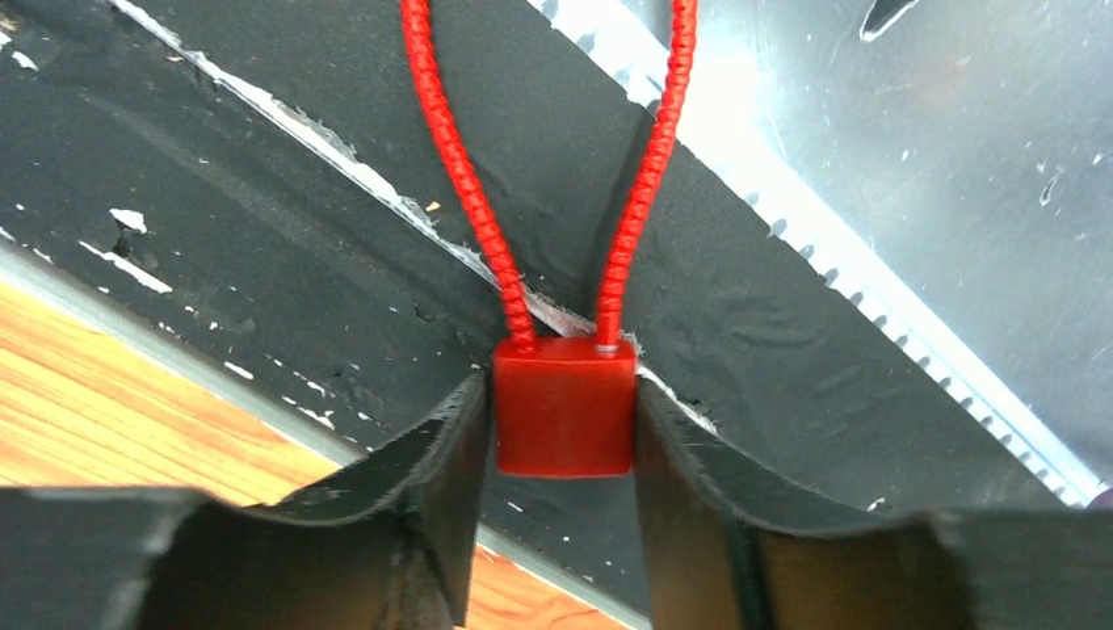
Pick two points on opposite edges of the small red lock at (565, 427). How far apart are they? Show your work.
Physical size ≈ 3.4 cm
Endpoints: (565, 337), (565, 478)
Size in the image = 478 - 337 = 141 px
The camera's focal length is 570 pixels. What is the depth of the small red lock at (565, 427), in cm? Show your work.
Distance = focal length * physical size / size in the image = 570 * 3.4 / 141 = 13.7 cm
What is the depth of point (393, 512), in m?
0.06
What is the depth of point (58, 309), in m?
0.14
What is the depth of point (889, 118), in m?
0.14
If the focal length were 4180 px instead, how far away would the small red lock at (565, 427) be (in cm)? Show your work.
Distance = focal length * physical size / size in the image = 4180 * 3.4 / 141 = 100.8 cm
